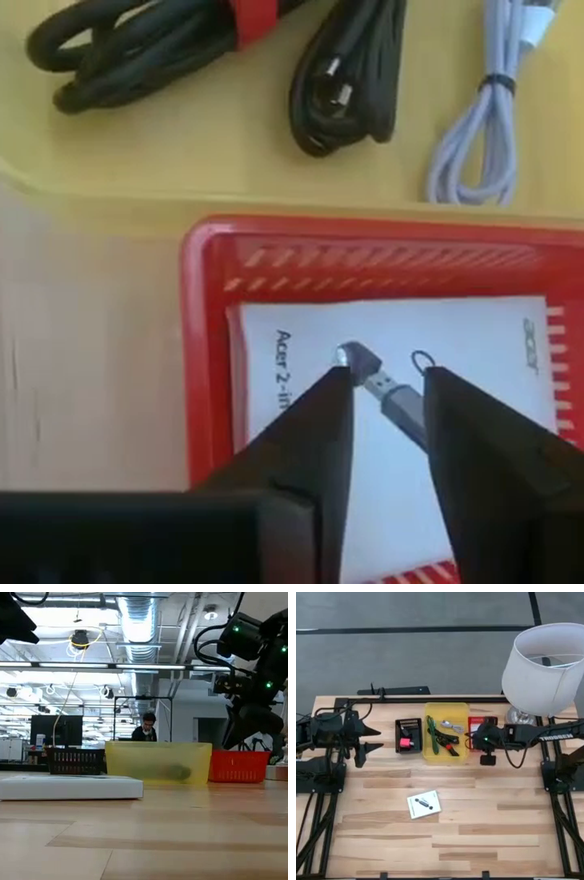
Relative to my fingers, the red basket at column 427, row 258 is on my right.
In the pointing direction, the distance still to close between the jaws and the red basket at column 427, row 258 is 4 cm.
